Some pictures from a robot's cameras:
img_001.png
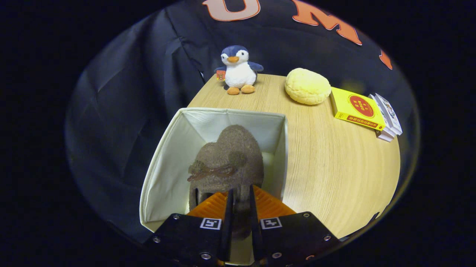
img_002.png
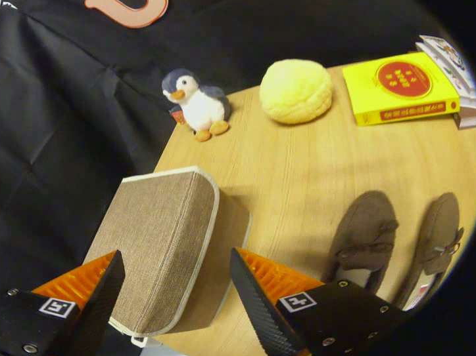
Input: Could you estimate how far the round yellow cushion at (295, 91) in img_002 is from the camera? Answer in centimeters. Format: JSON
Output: {"answer_cm": 38.4}
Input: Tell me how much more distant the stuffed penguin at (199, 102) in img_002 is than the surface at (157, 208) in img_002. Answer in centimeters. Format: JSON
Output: {"answer_cm": 26.7}
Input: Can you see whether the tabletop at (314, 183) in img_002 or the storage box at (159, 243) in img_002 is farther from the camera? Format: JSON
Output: {"answer": "tabletop"}
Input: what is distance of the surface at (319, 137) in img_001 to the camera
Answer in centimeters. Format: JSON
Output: {"answer_cm": 31.8}
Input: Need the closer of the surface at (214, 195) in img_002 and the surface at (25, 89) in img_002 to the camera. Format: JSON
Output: {"answer": "surface at (214, 195) in img_002"}
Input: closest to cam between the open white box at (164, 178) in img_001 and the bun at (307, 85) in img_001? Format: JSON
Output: {"answer": "open white box"}
